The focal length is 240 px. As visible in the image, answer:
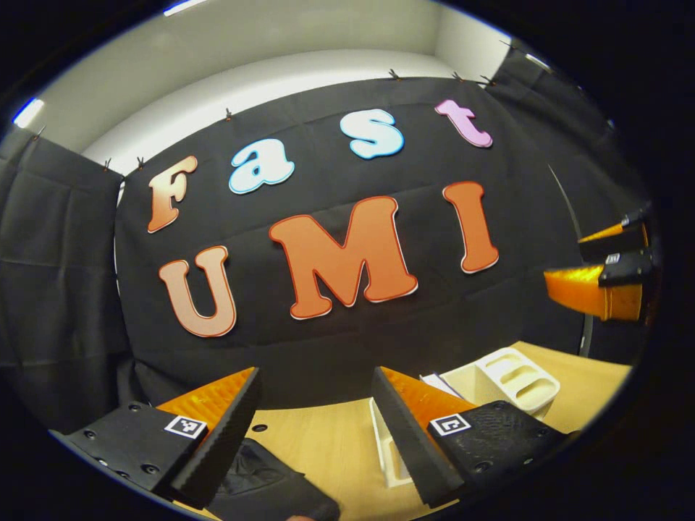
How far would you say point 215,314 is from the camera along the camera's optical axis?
0.675 meters

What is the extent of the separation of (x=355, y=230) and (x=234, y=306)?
0.476 meters

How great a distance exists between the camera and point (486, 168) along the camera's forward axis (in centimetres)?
70.9

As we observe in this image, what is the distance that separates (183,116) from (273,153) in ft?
2.275

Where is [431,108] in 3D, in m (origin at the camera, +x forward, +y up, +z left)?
(0.719, 0.706, -0.383)

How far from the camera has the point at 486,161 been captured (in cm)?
70.9

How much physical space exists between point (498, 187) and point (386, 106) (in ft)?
1.829

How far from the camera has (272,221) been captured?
2.269 feet

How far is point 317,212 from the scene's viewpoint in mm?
687

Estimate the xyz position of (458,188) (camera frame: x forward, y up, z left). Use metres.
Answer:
(0.686, 0.272, -0.383)

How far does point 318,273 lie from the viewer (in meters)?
0.668

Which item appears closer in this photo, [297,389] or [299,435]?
[299,435]

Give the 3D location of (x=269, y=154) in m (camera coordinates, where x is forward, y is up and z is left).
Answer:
(0.718, 0.438, 0.265)

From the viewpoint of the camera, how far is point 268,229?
0.689 metres

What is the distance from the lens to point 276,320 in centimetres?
67.1

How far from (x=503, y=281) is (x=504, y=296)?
5.9 cm

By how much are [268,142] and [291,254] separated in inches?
19.53

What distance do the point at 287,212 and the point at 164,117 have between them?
1091 mm

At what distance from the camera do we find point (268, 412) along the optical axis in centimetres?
68.0

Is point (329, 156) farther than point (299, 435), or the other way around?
point (329, 156)

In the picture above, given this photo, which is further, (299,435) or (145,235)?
(145,235)
